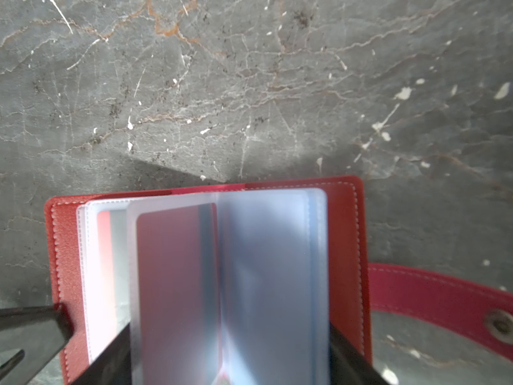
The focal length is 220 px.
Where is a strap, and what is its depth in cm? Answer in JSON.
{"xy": [480, 312], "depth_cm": 9.7}
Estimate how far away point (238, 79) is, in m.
0.123
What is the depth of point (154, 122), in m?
0.137
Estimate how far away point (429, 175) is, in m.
0.102
